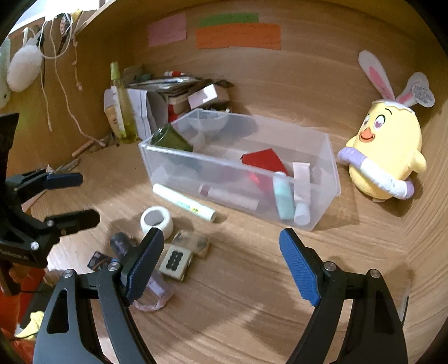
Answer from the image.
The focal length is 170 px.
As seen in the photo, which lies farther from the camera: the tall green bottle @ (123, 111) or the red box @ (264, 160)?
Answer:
My answer is the tall green bottle.
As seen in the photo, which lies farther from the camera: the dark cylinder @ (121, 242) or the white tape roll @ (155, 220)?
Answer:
My answer is the white tape roll.
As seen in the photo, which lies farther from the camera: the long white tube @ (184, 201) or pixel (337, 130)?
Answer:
My answer is pixel (337, 130).
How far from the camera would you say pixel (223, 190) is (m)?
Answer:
The depth is 0.216 m.
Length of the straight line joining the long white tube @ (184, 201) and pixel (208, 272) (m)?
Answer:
I'd say 0.097 m.
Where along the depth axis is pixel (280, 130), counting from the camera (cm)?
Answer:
It's about 28.8 cm away.
